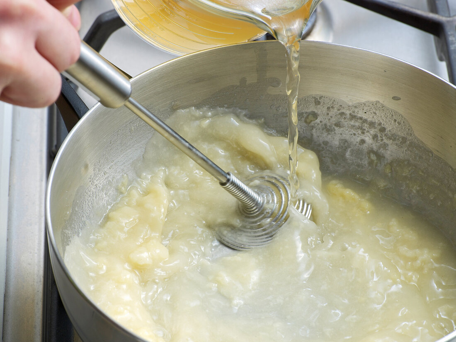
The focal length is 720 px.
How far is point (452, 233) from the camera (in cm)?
44.8
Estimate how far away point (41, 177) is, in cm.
46.3
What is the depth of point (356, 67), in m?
0.446
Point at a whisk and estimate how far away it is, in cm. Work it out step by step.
Location: (249, 193)
Opposite edges: (78, 60), (278, 227)
Apparent size = sqrt((278 - 78)^2 + (227 - 60)^2) = 261 px
Real size ≈ 15.5 cm
Distance from the camera = focal length * real size / apparent size = 720 * 15.5 / 261 = 42.8 cm
